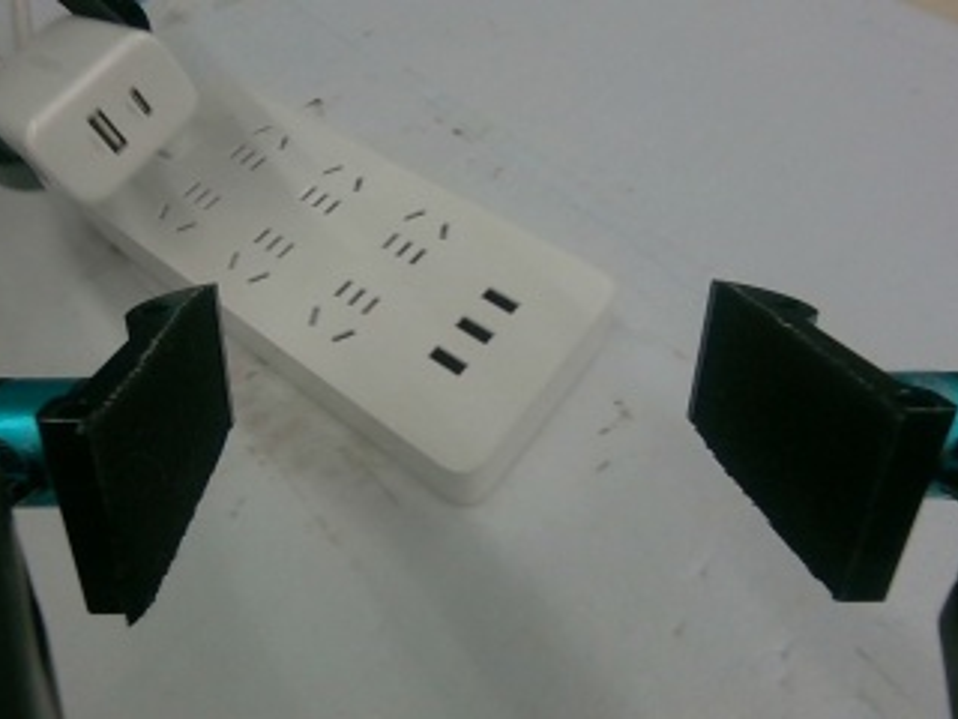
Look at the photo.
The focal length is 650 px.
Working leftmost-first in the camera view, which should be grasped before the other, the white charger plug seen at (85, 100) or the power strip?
the white charger plug
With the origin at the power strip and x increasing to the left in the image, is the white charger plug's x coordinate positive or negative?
positive
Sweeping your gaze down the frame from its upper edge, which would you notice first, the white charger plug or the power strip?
the white charger plug
